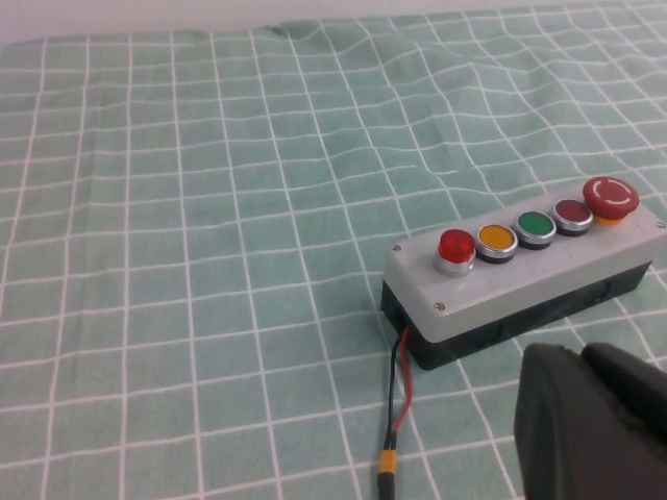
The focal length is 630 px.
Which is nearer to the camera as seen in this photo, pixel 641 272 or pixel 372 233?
pixel 641 272

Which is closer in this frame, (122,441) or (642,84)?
(122,441)

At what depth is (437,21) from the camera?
32.67 inches

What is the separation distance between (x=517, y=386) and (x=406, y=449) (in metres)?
0.095

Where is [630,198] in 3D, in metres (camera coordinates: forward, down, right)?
(0.461, -0.043, 0.219)

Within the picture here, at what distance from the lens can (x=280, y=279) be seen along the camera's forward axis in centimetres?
52.1

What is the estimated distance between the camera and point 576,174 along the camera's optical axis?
612 millimetres

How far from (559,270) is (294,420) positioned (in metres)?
0.210

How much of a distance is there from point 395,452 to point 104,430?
19.5 cm

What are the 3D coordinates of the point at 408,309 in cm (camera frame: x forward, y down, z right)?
(44.7, 3.7, 5.8)

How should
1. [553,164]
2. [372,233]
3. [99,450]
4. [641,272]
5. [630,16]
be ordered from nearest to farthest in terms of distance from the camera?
[99,450]
[641,272]
[372,233]
[553,164]
[630,16]

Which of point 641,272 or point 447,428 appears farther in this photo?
point 641,272

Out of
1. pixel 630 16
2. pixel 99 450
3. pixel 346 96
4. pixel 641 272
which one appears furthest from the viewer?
pixel 630 16

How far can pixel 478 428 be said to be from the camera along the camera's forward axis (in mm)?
428

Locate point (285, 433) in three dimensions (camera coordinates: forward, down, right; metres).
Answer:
(0.427, 0.119, -0.028)

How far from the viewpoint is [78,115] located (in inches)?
27.10

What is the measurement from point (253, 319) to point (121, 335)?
0.329 ft

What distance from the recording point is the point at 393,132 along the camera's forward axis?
66.1cm

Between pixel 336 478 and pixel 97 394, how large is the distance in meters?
0.179

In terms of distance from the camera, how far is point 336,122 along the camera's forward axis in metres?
0.675

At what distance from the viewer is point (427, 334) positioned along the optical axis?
0.430 m

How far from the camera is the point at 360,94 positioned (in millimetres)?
713

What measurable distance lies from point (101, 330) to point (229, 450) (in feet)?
0.478
